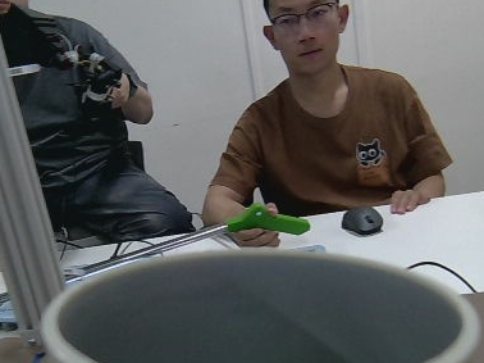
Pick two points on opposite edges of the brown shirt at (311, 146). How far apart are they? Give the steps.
Real size ≈ 53.2 cm
Endpoints: (218, 170), (428, 118)
Apparent size = √((428 - 218)² + (170 - 118)²) = 216 px
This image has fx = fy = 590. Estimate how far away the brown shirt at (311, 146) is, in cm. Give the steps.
Depth = focal length · real size / apparent size = 590 · 53.2 / 216 = 145.3 cm
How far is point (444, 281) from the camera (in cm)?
89.7
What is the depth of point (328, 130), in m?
1.447
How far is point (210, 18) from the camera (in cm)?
236.6
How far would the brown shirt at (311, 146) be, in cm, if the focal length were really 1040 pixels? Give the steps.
Depth = focal length · real size / apparent size = 1040 · 53.2 / 216 = 256.1 cm
